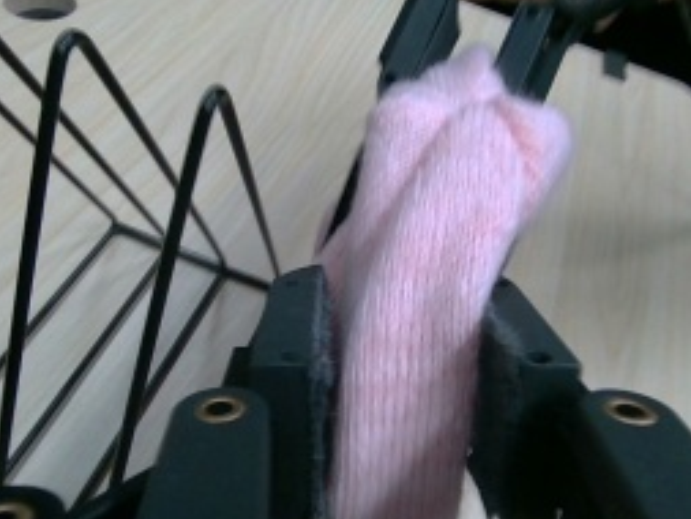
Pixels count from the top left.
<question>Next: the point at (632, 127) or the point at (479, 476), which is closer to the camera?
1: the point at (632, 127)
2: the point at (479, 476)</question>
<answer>2</answer>
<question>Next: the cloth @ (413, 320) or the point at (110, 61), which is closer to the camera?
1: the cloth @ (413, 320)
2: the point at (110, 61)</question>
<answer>1</answer>
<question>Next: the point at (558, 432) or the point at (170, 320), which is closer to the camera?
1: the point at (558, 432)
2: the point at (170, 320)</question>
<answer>1</answer>
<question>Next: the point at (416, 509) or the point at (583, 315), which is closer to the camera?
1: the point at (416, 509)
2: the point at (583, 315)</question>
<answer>1</answer>
